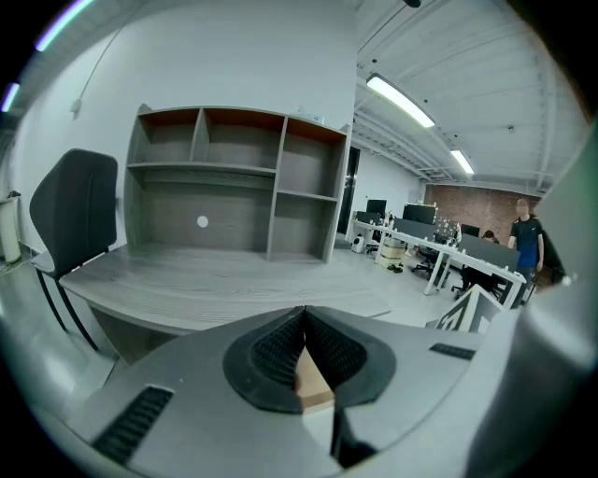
What's the depth to pixel (x=192, y=163)?
=> About 377 millimetres.
In terms of distance to the camera, which is greater: pixel (x=387, y=310) or the shelf hutch located at (x=238, y=177)?
=> I'd go with the shelf hutch located at (x=238, y=177).
Pick the nearer of pixel (x=320, y=273) and pixel (x=320, y=343).
=> Going with pixel (x=320, y=343).
Length of the straight line joining the shelf hutch located at (x=238, y=177) and pixel (x=204, y=223)?
=> Roughly 253 millimetres.
depth check: pixel (x=278, y=246) vs pixel (x=187, y=290), which is farther
=> Pixel (x=278, y=246) lies farther out.
From this vantage point, how far off is pixel (x=204, y=223)?
=> 553 millimetres from the camera.
